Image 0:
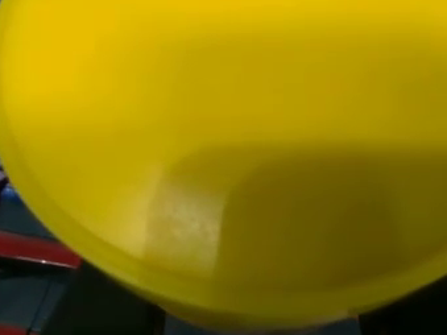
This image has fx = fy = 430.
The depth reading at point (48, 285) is 1.020 m.
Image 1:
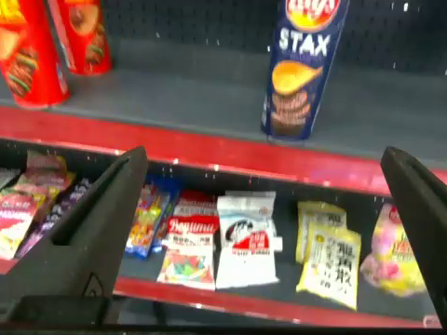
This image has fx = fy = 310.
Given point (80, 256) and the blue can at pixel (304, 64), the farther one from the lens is the blue can at pixel (304, 64).
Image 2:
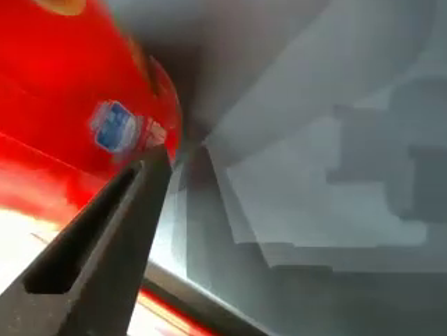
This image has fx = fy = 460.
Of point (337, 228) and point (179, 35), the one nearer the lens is point (337, 228).
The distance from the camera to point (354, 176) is 0.140 m.
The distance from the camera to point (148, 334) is 0.143 m.
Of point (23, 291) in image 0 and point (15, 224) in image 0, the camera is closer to point (15, 224) in image 0.
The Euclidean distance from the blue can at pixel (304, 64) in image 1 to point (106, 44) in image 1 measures 0.330 m.
